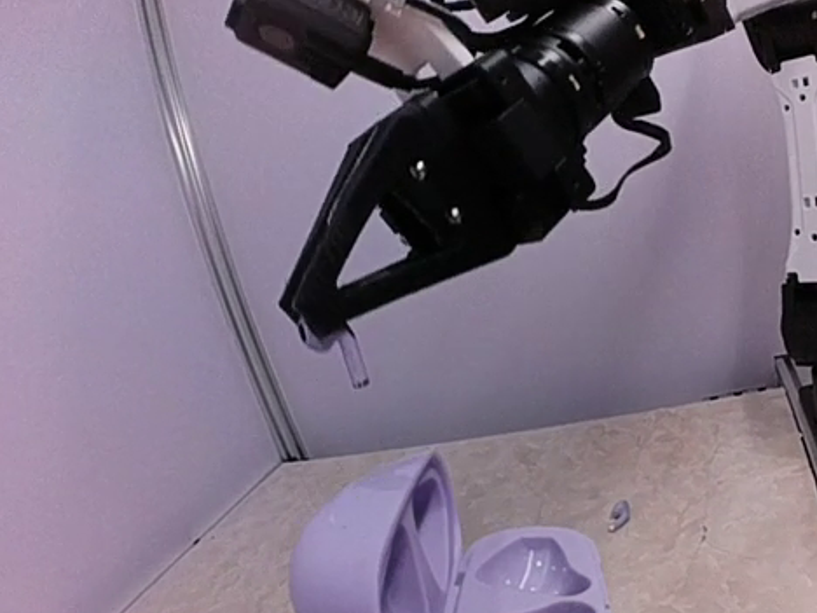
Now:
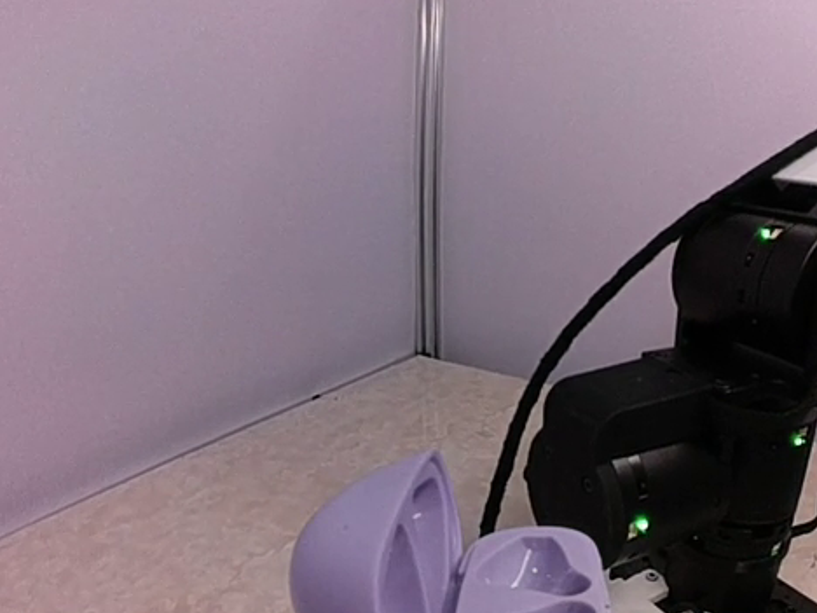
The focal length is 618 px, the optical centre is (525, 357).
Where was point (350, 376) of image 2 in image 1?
[224, 509]
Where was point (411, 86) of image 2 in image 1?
[182, 209]
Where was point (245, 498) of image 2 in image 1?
out of view
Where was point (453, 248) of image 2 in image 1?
[277, 350]
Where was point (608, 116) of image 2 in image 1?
hidden
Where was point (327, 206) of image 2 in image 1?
[139, 357]
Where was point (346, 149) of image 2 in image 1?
[138, 294]
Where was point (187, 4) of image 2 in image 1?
out of view
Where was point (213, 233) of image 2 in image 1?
[38, 423]
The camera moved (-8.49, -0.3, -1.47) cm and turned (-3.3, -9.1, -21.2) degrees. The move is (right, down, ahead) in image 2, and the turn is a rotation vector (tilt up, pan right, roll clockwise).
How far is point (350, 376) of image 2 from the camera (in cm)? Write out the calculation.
Same point in image 1: (224, 509)
Lens distortion: too large to triangulate
Depth by eye ≈ 87.9 cm
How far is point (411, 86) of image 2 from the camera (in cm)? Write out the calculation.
Same point in image 1: (182, 209)
Lens distortion: too large to triangulate
Depth by eye ≈ 86.3 cm
